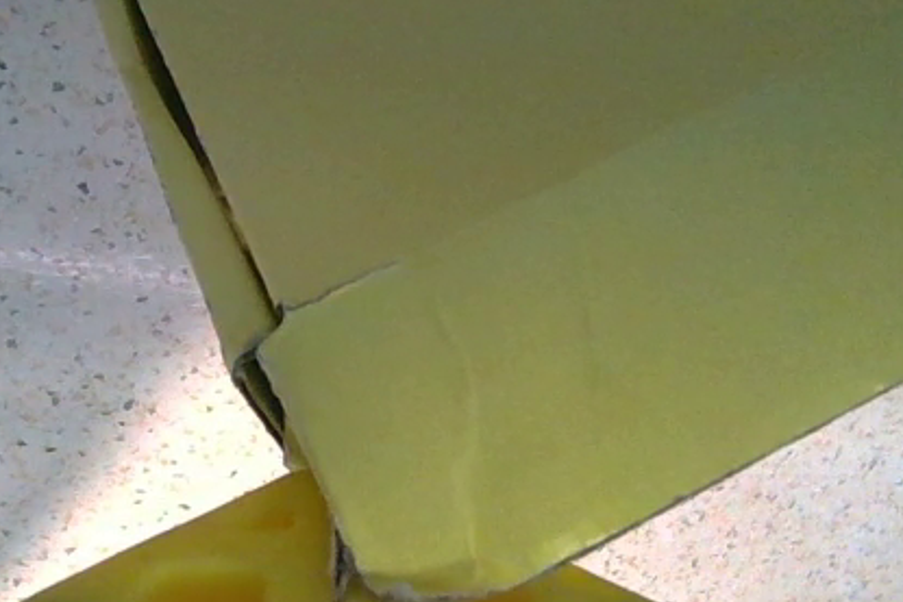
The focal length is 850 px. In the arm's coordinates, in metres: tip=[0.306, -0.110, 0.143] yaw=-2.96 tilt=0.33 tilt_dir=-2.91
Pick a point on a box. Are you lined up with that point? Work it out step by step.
Box: at (579, 109)
Going straight down, the gripper lands at: (166, 127)
Offset right in the picture ≈ 0.032 m
Offset up in the picture ≈ 0.041 m
Picture right, in the arm's axes = (cos(yaw), sin(yaw)) = (cos(-2.96), sin(-2.96)) = (-0.984, -0.181)
Picture up, in the arm's axes = (-sin(yaw), cos(yaw)) = (0.181, -0.984)
Move = offset right × picture right + offset up × picture up = 0.032 × (-0.984, -0.181) + 0.041 × (0.181, -0.984) = (-0.024, -0.046) m
New position = tip + move = (0.306, -0.110) + (-0.024, -0.046) = (0.282, -0.156) m
Distance to move = √((-0.024)² + (-0.046)²) = 0.052 m
Lined up (within 0.02 m)? 0.052 ≥ 0.02, so no
